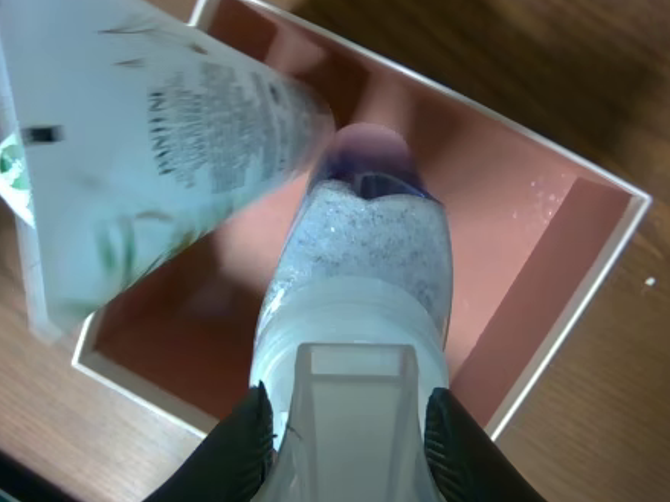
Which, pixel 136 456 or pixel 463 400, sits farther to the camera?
pixel 136 456

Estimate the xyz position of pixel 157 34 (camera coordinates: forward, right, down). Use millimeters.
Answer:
(124, -44, -54)

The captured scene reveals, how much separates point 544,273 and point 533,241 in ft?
0.130

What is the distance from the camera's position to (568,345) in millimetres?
291

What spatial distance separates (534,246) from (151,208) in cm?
22.4

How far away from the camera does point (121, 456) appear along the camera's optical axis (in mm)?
372

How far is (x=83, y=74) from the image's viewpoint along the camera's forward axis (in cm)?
10.3

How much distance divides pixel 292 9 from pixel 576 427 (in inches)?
11.84

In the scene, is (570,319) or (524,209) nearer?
(570,319)

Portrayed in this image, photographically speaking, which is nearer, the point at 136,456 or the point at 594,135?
the point at 594,135

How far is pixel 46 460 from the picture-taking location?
1.266ft

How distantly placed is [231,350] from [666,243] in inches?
10.39

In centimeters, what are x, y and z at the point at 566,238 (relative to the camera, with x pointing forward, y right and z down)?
(23.8, 11.3, -0.6)

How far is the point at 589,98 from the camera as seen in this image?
257 millimetres

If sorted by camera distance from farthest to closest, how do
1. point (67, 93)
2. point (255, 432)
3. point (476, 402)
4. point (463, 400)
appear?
point (463, 400), point (476, 402), point (67, 93), point (255, 432)

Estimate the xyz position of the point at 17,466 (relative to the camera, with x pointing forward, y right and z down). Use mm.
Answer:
(393, -248, 168)

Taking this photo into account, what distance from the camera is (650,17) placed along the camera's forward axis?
0.800 ft

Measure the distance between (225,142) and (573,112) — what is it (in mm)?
201

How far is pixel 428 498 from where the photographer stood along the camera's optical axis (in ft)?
0.219

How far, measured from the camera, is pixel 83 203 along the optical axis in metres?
0.104

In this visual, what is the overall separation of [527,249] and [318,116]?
0.467ft

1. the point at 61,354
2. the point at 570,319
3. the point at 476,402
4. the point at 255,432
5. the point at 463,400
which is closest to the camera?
the point at 255,432

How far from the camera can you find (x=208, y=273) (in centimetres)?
32.0
